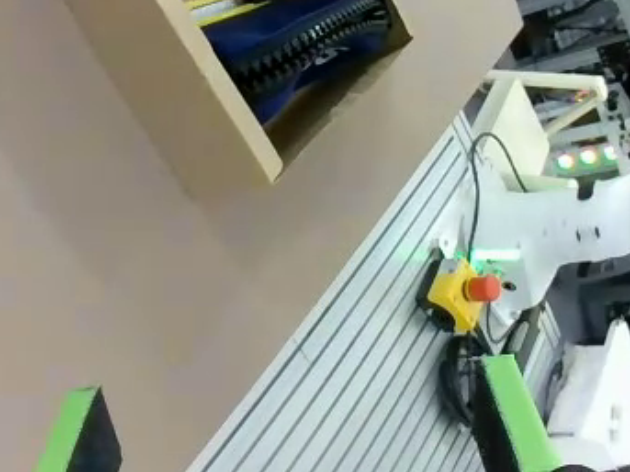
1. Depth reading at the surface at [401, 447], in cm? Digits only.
87.1
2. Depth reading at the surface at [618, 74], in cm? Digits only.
247.0
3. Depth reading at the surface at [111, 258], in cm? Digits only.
43.2
